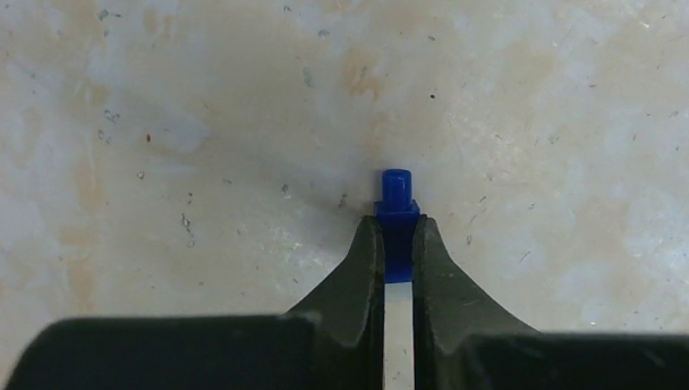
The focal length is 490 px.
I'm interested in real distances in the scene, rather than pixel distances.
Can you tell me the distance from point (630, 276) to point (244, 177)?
13.1 centimetres

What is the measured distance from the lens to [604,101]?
0.138 meters

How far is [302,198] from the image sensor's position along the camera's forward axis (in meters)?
0.155

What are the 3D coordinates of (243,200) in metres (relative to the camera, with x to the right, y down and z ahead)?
(-0.031, 0.001, 0.157)

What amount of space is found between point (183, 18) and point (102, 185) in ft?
0.188

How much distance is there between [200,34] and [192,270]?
0.244 feet

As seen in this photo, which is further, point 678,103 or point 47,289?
point 47,289

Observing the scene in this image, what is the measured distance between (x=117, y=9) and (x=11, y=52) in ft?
0.109

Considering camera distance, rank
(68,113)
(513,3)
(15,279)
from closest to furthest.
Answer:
(513,3) < (68,113) < (15,279)

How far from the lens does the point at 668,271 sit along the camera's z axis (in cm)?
15.5

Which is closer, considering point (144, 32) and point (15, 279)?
point (144, 32)

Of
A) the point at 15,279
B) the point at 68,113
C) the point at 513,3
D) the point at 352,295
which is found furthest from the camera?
the point at 15,279

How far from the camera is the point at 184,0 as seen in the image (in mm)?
137

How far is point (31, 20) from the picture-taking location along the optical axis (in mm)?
142

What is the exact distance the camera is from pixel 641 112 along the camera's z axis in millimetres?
138

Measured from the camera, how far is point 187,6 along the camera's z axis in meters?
0.138

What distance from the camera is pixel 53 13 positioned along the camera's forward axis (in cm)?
14.1

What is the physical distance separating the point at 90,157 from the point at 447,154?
10.7 centimetres

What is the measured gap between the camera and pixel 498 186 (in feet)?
0.490

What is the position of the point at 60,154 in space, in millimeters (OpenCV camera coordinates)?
(-84, -12, 155)

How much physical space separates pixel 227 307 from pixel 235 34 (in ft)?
0.290

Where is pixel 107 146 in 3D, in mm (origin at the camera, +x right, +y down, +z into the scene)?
(-70, -15, 153)

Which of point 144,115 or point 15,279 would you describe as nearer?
point 144,115
